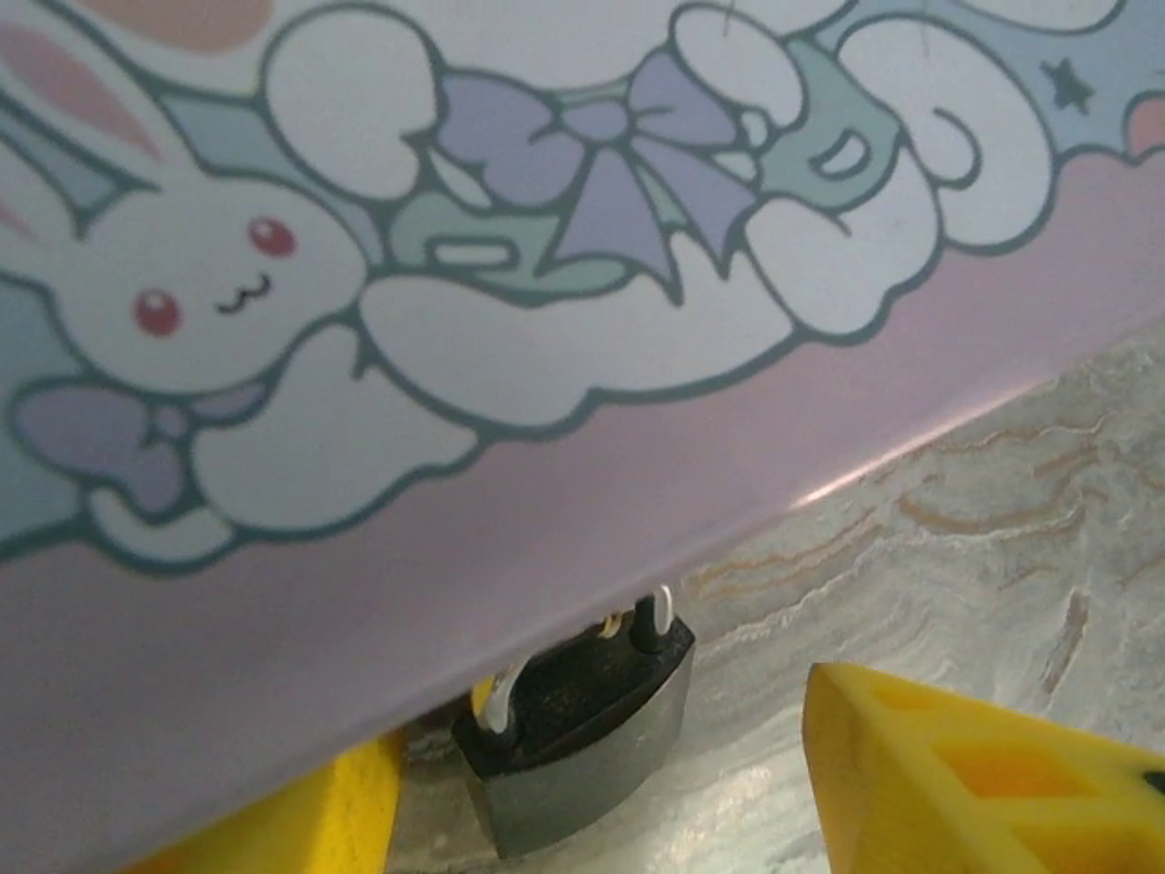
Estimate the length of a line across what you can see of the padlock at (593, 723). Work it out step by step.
Actual span ≈ 3.4 cm
Opposite edges: (469, 787), (688, 675)
Apparent span = √((688 − 469)² + (787 − 675)²) = 246 px
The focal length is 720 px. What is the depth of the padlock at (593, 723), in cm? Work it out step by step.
Distance = focal length × actual span ÷ apparent span = 720 × 3.4 ÷ 246 = 10.0 cm
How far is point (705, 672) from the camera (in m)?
0.121
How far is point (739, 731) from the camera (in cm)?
12.1
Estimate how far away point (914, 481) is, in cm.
14.6
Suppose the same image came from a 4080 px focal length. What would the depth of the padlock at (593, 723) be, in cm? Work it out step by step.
Distance = focal length × actual span ÷ apparent span = 4080 × 3.4 ÷ 246 = 56.4 cm
